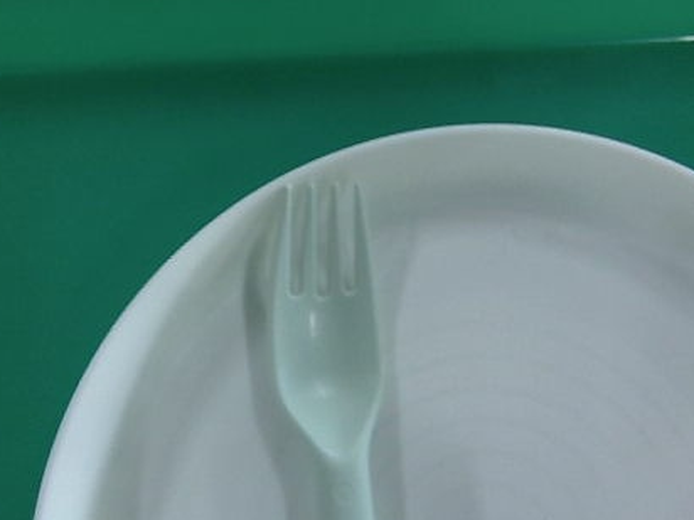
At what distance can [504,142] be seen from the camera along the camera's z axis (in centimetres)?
17.6

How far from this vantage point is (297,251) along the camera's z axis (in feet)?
0.59

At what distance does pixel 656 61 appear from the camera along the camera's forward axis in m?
0.20

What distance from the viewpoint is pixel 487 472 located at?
180 mm

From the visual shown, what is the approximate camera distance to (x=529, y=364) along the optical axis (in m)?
0.18

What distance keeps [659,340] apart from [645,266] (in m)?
0.02

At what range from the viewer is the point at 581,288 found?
0.18 metres

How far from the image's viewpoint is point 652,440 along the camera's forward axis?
181 millimetres

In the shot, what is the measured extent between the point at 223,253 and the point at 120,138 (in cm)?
4.2

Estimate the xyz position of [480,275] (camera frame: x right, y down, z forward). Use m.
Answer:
(0.030, 0.003, 0.186)

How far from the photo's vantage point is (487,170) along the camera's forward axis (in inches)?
7.06

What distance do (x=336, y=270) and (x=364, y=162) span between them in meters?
0.02

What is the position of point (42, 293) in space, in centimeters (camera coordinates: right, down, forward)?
(-6.8, 0.8, 19.2)

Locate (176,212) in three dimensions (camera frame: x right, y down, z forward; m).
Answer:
(-0.039, -0.011, 0.195)

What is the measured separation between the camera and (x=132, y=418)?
176 mm

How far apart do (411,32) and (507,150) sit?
0.129 feet

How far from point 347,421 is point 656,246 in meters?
0.08

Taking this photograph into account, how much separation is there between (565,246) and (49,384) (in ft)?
0.39
